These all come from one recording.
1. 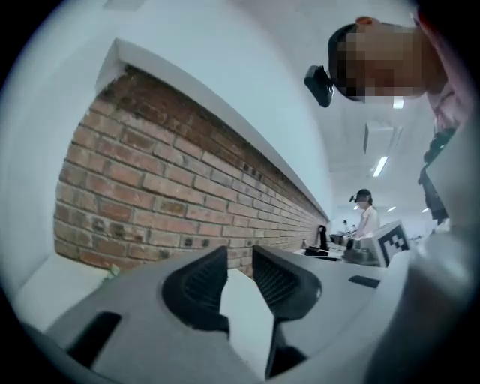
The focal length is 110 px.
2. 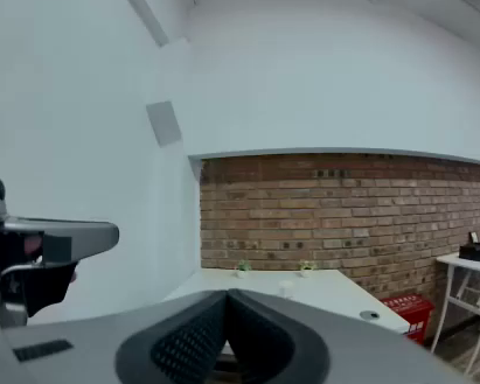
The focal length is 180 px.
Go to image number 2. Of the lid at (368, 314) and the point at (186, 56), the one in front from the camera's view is the lid at (368, 314).
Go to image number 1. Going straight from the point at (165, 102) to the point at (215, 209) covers 0.489 metres.
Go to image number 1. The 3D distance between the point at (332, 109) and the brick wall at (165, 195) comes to 2.880 metres.
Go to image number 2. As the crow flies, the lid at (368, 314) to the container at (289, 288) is 0.279 metres.
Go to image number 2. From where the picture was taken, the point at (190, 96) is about 1.008 metres away.
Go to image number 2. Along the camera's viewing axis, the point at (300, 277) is 0.821 metres out.
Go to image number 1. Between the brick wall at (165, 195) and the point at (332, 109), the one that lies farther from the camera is the point at (332, 109).
